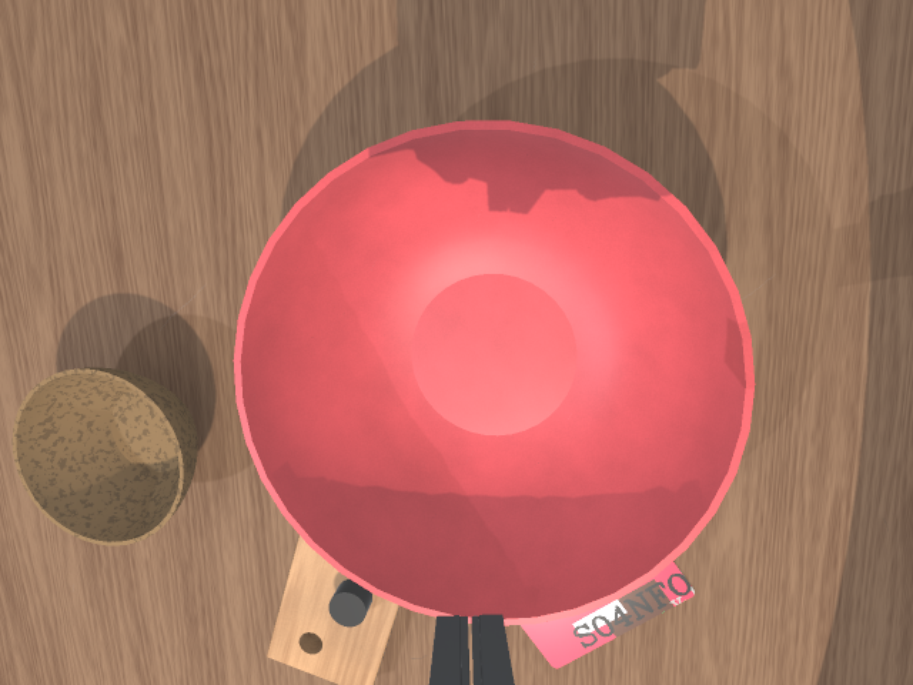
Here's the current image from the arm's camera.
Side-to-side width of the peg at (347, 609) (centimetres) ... 1.9
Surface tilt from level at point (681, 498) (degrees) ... 71
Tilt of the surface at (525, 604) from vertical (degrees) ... 11
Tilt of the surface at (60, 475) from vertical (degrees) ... 21
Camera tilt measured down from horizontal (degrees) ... 76
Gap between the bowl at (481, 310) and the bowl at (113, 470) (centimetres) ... 5.0
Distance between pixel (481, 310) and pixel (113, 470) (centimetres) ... 21.6
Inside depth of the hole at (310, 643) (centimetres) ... 1.2
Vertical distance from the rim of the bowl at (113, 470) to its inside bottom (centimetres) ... 4.1
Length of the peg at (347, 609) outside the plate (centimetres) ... 1.2
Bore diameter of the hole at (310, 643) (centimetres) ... 1.3
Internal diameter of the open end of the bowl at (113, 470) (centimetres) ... 8.4
